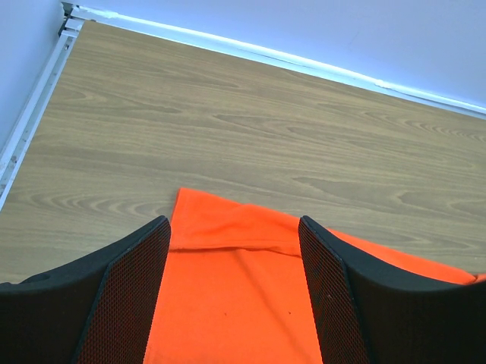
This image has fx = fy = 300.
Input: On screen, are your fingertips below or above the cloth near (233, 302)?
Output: Above.
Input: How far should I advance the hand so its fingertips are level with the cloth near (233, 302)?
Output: ~34 millimeters.
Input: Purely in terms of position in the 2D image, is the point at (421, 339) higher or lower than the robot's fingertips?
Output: Lower.
